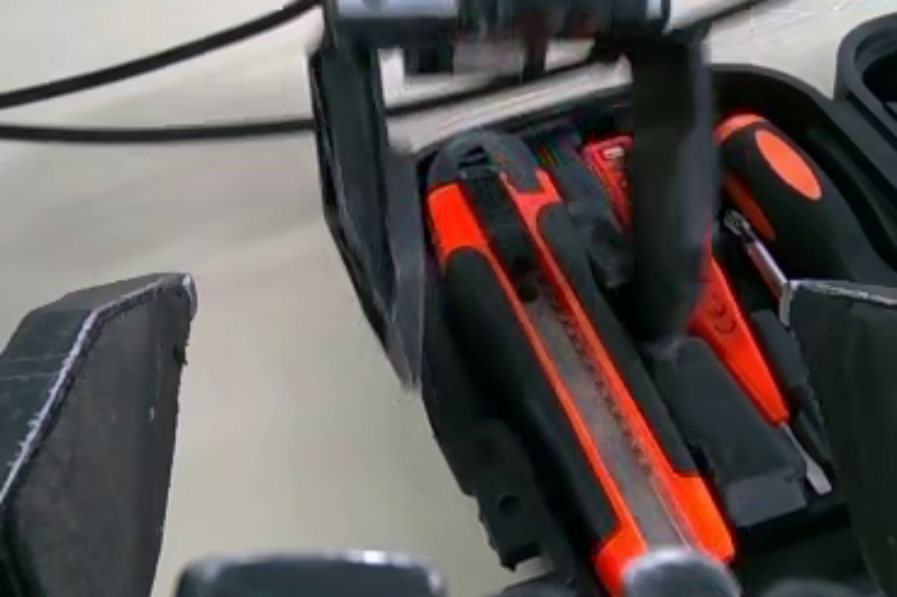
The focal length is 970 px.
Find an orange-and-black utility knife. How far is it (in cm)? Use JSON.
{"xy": [532, 317], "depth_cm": 24.0}
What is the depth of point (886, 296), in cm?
8.7
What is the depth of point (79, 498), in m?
0.068
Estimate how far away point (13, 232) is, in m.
0.324
